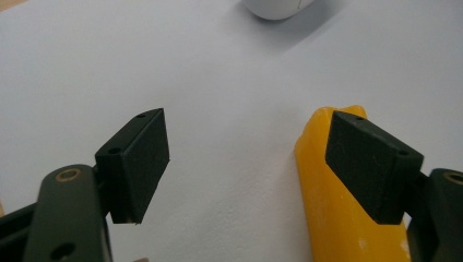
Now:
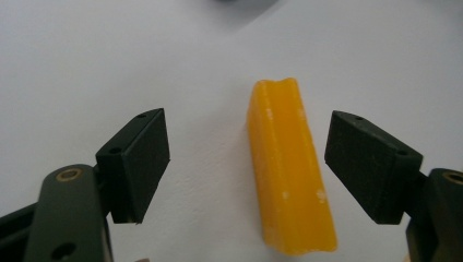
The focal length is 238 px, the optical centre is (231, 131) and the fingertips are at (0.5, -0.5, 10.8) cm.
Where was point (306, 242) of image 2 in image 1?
out of view
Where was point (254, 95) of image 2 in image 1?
[314, 122]
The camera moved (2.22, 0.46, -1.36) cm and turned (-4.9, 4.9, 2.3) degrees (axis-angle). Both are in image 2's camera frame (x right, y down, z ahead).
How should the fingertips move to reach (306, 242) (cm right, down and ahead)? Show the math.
Same point in image 1: out of view, so can't triangulate
Estimated depth ≈ 12.2 cm
Right of the camera = (x - centre x) × depth / focal length = (306 - 231) × 12.2 / 238 = 3.8 cm
Down from the camera = (y - centre y) × depth / focal length = (242 - 131) × 12.2 / 238 = 5.7 cm
Offset = (right, down, depth) - fingertips = (3.8, 5.7, 12.2) - (0.5, -0.5, 10.8) = (3.3, 6.2, 1.4) cm
Between the fingers? no
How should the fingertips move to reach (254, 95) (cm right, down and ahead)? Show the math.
Same point in image 1: (314, 122)
Lens distortion: small
With the camera's turn undone = (314, 122) rotated by (4.9, -4.9, -2.3) degrees = (291, 99)
Parallax in x = 291 - 254 = 37 px
Pixels from centre = 291 - 231 = 60 px
Depth = (focal length × move right - pixels from centre × move ahead) / parallax = (238 × 2.22 - 60 × (-1.36)) / 37 = (528.36 - (-81.6)) / 37 = 609.96 / 37 = 16.5 cm
Right of the camera = (x - centre x) × depth / focal length = (254 - 231) × 16.5 / 238 = 1.6 cm
Down from the camera = (y - centre y) × depth / focal length = (95 - 131) × 16.5 / 238 = -2.5 cm
Offset = (right, down, depth) - fingertips = (1.6, -2.5, 16.5) - (0.5, -0.5, 10.8) = (1.1, -2.0, 5.7) cm
Between the fingers? no
